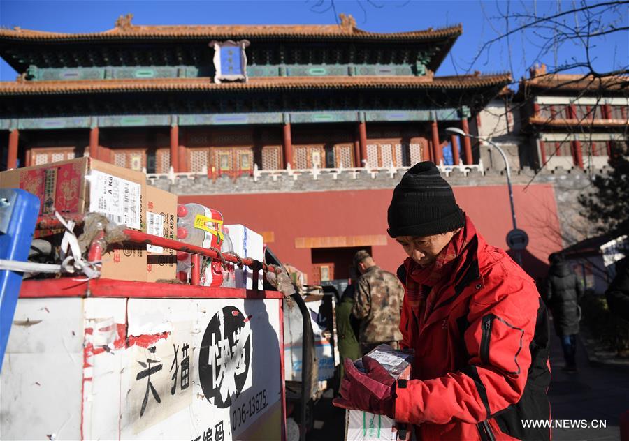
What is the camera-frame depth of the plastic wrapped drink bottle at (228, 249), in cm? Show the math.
Edge pixels: (225, 226), (227, 287)
Real size parallel to the image plane ≈ 38.1 cm
Size in the image = √((227 − 225)² + (287 − 226)²) = 61 px
Focal length ≈ 400 px
Depth = focal length × real size ÷ size in the image = 400 × 38.1 ÷ 61 = 249.8 cm
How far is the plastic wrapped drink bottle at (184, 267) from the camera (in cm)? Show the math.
Edge pixels: (184, 252), (184, 282)
Real size parallel to the image plane ≈ 17.2 cm
Size in the image = 282 − 252 = 30 px
Depth = focal length × real size ÷ size in the image = 400 × 17.2 ÷ 30 = 229.3 cm
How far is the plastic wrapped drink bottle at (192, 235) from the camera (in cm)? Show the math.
Edge pixels: (176, 231), (204, 239)
Real size parallel to the image plane ≈ 17.1 cm
Size in the image = √((204 − 176)² + (239 − 231)²) = 29 px
Depth = focal length × real size ÷ size in the image = 400 × 17.1 ÷ 29 = 235.9 cm
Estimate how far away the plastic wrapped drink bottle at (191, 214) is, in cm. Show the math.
Edge pixels: (176, 212), (205, 212)
Real size parallel to the image plane ≈ 17.6 cm
Size in the image = 205 − 176 = 29 px
Depth = focal length × real size ÷ size in the image = 400 × 17.6 ÷ 29 = 242.8 cm
